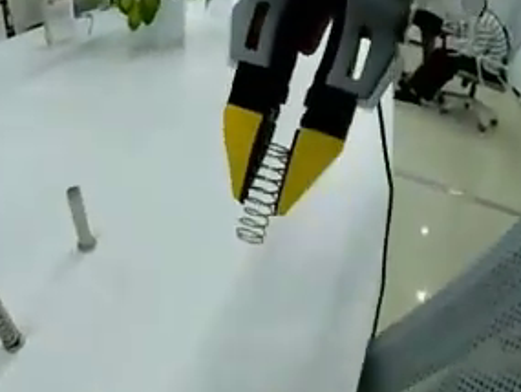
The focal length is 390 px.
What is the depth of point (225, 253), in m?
0.316
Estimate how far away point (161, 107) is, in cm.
54.1
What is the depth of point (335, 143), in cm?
16.6
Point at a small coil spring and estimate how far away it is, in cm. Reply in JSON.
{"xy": [262, 198], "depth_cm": 19.8}
